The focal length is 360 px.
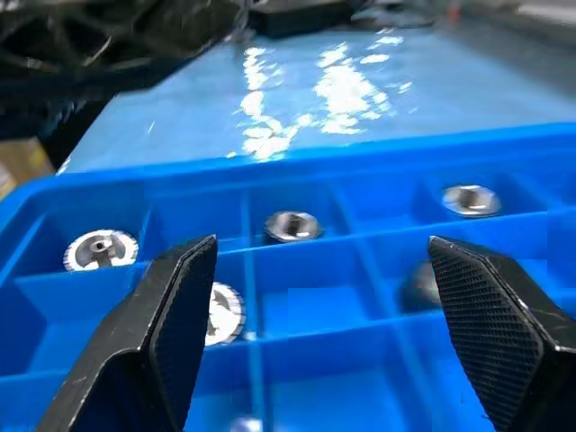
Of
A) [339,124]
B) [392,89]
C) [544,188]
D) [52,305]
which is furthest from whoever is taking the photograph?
[392,89]

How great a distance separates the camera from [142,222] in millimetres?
189

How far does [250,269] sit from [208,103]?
1.088 ft

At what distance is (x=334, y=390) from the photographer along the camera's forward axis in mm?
138

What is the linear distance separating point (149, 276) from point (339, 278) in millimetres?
115

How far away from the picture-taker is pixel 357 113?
390mm

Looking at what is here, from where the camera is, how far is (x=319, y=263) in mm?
168

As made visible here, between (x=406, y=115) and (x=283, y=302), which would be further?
(x=406, y=115)

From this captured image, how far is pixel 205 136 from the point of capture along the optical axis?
0.361 metres

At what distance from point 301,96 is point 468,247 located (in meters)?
0.385

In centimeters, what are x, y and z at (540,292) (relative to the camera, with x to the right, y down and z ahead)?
(5.2, 1.5, 6.9)

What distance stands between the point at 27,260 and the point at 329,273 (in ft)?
0.473

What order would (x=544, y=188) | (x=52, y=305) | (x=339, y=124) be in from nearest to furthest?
(x=52, y=305), (x=544, y=188), (x=339, y=124)

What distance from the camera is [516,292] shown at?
0.069 meters

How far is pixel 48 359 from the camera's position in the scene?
0.512ft

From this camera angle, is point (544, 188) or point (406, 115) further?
point (406, 115)

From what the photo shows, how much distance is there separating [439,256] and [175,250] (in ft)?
0.236

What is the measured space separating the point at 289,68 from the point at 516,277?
0.523 meters

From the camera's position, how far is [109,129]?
389mm

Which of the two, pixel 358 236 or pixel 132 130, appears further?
pixel 132 130

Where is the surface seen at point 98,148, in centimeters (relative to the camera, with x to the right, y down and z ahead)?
(-18.5, -7.0, 35.3)

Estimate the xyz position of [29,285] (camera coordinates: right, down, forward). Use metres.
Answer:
(-0.112, 0.030, 0.155)

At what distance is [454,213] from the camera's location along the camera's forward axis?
0.618 ft
